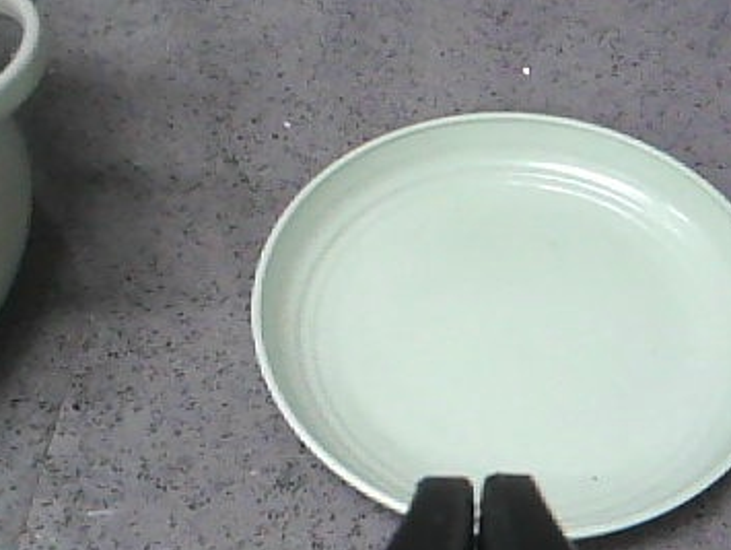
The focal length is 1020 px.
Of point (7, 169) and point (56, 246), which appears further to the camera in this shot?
point (56, 246)

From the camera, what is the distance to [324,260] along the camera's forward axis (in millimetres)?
409

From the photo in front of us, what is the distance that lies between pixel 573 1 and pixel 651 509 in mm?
316

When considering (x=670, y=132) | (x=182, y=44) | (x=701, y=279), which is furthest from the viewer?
(x=182, y=44)

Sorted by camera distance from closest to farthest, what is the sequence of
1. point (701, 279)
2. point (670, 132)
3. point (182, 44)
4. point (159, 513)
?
1. point (159, 513)
2. point (701, 279)
3. point (670, 132)
4. point (182, 44)

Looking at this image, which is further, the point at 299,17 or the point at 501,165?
the point at 299,17

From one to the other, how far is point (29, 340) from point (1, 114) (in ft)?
0.394

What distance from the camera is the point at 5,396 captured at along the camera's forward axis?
0.395 meters

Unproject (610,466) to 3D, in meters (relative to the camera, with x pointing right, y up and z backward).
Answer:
(0.086, -0.067, -0.348)

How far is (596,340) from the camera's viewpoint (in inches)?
15.18

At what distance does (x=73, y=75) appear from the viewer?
20.19 inches

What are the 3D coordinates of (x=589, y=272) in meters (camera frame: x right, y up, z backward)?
(0.091, 0.001, -0.406)

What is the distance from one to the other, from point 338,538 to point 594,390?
107mm

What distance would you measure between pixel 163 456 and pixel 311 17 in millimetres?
261

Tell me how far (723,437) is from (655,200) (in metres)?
0.115

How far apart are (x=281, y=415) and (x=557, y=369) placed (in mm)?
104

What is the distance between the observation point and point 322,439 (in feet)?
1.134

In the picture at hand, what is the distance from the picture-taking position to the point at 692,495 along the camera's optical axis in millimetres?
319

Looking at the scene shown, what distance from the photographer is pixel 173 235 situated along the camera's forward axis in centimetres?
44.2

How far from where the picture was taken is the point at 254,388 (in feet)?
1.280

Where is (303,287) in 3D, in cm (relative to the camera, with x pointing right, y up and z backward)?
(-2.3, -0.5, -39.9)

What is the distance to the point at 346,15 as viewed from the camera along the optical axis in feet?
1.766

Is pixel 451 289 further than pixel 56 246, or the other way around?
pixel 56 246
